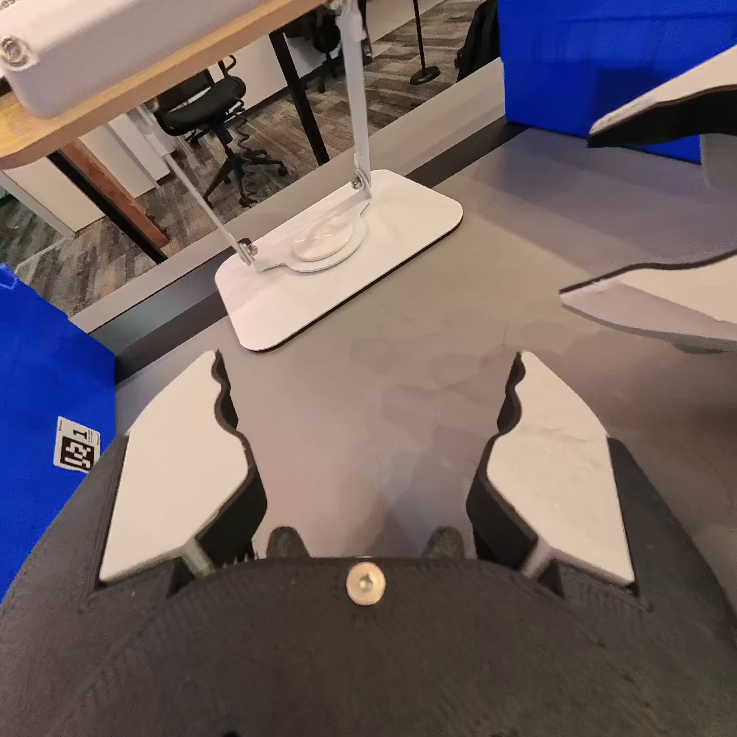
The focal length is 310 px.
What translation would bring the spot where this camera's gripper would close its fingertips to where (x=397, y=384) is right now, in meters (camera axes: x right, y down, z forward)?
(0.019, 0.021, 0.055)

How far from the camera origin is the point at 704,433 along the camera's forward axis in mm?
137

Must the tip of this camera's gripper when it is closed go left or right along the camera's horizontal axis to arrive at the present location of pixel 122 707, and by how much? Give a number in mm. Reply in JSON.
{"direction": "left", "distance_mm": 30}

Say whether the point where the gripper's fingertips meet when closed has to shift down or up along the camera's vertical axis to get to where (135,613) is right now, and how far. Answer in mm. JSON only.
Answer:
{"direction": "down", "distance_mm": 49}

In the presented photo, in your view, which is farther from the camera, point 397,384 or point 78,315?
point 78,315

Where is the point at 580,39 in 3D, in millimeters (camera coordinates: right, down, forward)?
(158, -246, 231)

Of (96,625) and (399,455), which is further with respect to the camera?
(399,455)

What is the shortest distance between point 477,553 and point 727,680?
104 millimetres

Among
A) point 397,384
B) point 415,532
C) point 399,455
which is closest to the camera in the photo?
point 415,532

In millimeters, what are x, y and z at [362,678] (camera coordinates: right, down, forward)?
(-1, 40, 40)

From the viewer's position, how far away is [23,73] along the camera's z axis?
0.129 m

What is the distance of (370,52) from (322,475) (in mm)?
4800

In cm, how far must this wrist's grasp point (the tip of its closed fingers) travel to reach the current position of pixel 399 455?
6.8

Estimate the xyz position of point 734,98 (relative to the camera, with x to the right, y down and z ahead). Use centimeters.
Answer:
(10.5, -7.8, 8.9)

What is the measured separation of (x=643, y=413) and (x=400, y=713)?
171 mm

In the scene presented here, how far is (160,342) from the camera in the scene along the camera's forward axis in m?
0.303

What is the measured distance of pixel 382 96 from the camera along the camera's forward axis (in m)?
2.600

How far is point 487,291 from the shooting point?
217 millimetres

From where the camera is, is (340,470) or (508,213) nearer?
(340,470)

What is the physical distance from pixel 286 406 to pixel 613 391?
7.51 inches

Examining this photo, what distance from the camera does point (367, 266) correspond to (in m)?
0.265

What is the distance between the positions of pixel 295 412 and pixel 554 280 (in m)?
0.194

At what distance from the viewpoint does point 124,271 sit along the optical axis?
7.220ft

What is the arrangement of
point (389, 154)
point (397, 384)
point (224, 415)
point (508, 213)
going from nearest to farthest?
point (224, 415), point (397, 384), point (508, 213), point (389, 154)

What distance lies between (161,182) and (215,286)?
3.799m

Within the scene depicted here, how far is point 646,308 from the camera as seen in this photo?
9.3 centimetres

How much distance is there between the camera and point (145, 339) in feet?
1.033
